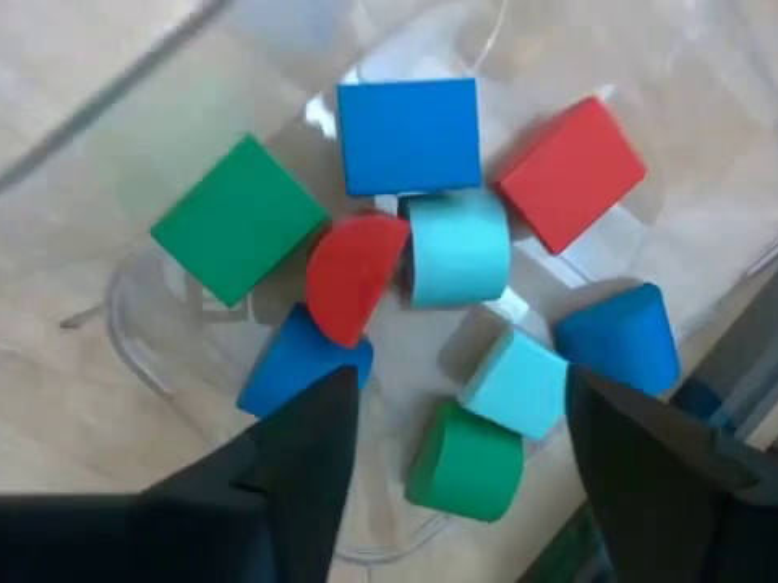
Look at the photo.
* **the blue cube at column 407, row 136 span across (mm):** 39
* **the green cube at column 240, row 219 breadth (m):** 0.04
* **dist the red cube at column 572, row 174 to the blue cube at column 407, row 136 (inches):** 2
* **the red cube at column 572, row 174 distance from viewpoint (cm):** 16
